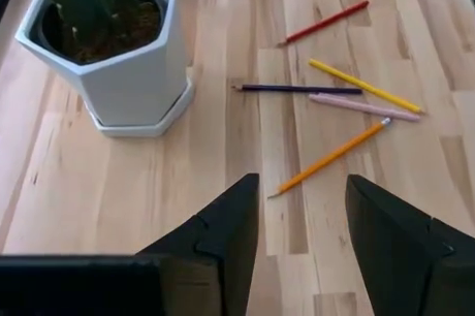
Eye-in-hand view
### Test item: indicate whether the yellow pencil @ <313, 62> is located left or right of the gripper.
Right.

### What's the spacing between the jaw tips and the pink stick @ <336, 100> (millimeters)? Roughly is fine. Spell it out.
Three hundred forty-seven millimetres.

### how far left or right do the fingers have to go to be in line with the dark pencil @ <247, 88>
(in millimeters) Roughly is fine. Spell it out.
Fifty-two millimetres left.

### Say the depth of the yellow pencil @ <313, 62>. (in millimeters) Roughly is fine. Spell it out.
Four hundred seventy-one millimetres.

